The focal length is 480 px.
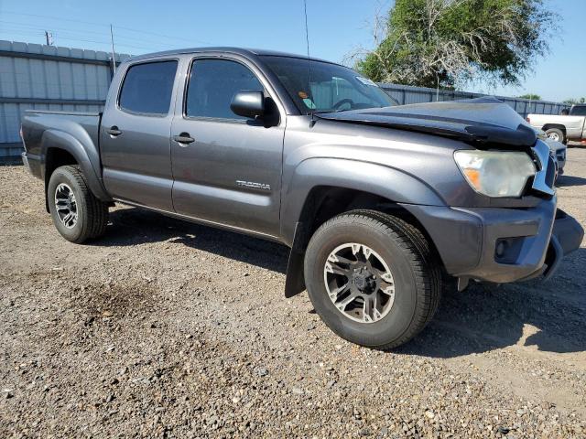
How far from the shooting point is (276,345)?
2963 mm

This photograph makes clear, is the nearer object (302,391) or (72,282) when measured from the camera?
(302,391)

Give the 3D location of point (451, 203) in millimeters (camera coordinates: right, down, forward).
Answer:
(841, -85, 2525)

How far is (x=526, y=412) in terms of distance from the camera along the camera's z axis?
2322mm

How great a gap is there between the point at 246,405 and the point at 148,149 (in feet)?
7.97

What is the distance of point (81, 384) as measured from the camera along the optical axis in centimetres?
250

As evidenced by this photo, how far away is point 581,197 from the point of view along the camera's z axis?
7.75 metres

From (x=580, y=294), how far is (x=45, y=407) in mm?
3741

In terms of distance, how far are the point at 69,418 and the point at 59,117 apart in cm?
360

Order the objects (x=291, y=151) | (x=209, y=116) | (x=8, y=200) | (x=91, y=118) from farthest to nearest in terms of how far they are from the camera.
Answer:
1. (x=8, y=200)
2. (x=91, y=118)
3. (x=209, y=116)
4. (x=291, y=151)

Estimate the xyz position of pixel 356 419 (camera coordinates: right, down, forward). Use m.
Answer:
(0.30, 0.95, 2.27)

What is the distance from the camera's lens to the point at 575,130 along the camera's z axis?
15.9 m

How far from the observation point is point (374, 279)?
2.83 meters

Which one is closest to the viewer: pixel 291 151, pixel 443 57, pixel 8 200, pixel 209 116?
pixel 291 151

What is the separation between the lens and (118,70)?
4551 millimetres

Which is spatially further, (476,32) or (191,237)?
(476,32)

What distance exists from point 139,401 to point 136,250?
257 cm

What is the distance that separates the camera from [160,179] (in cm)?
399

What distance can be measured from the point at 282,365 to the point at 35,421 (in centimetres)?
126

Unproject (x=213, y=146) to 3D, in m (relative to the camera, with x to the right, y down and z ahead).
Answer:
(-0.58, -0.54, 3.52)

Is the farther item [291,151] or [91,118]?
[91,118]

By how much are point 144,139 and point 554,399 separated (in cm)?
343

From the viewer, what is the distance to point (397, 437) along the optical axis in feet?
7.06
